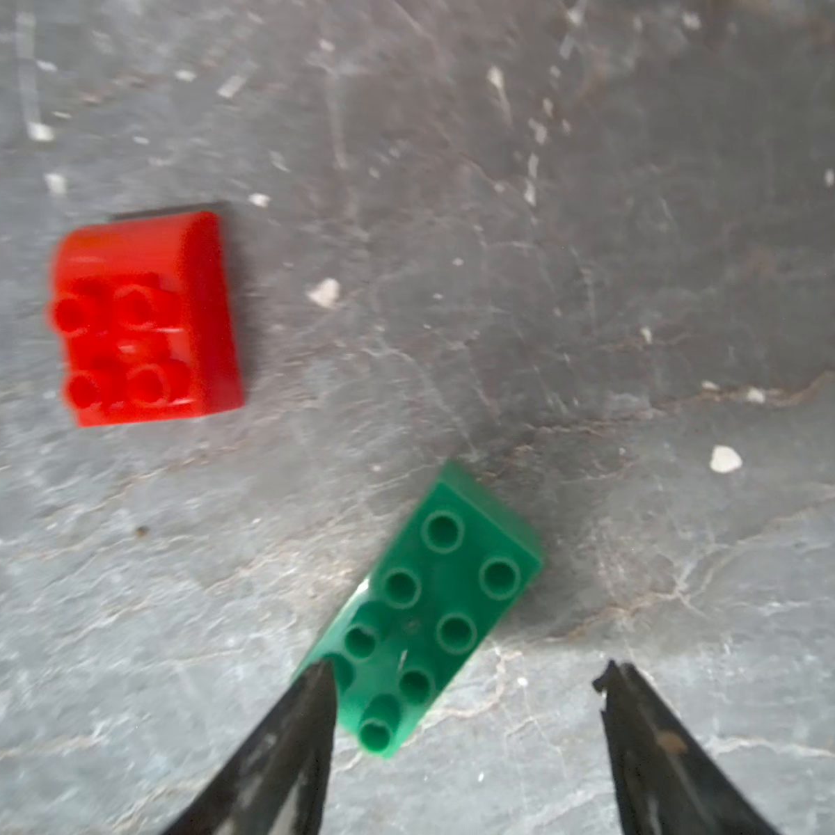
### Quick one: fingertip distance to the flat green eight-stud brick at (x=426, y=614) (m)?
Something like 0.019 m.

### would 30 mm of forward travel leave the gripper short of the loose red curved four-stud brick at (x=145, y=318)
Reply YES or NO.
YES.

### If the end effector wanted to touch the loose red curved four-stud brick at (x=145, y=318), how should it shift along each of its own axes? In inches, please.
Move the gripper 3.0 in to the left, 2.3 in up and 1.6 in forward.

